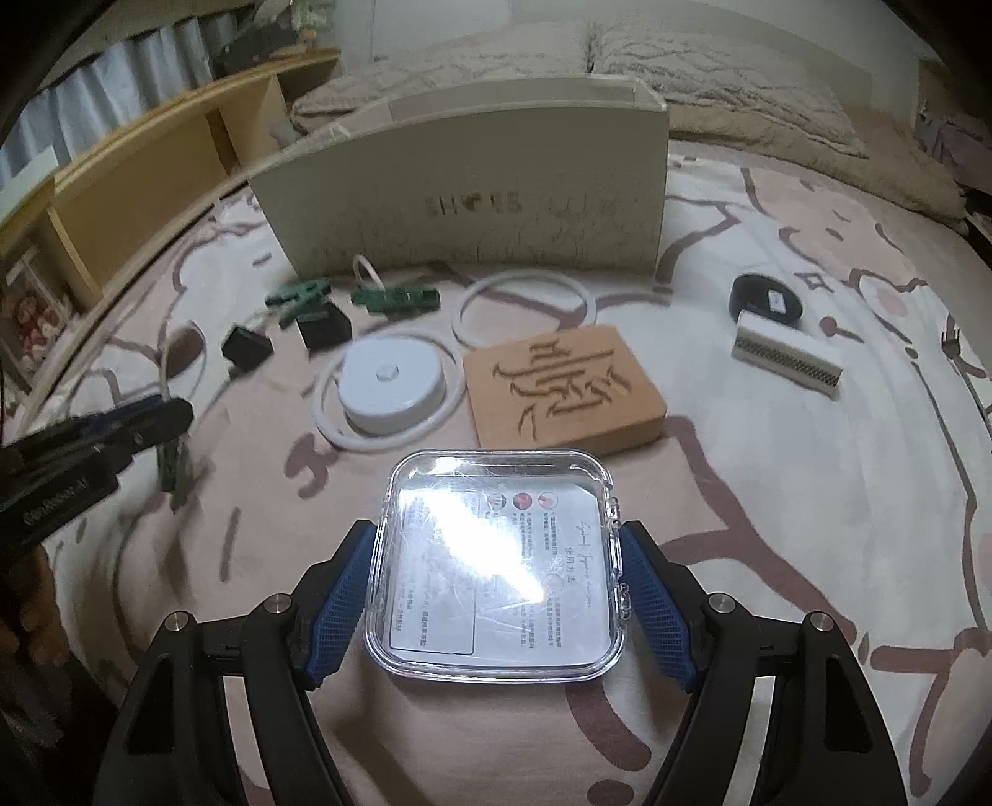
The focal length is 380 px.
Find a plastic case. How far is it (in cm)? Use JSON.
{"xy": [494, 578], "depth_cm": 10.5}
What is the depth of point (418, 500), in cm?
11.9
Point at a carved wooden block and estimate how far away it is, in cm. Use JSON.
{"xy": [576, 387], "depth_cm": 15.0}
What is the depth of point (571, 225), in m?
0.210
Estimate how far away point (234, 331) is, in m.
0.200
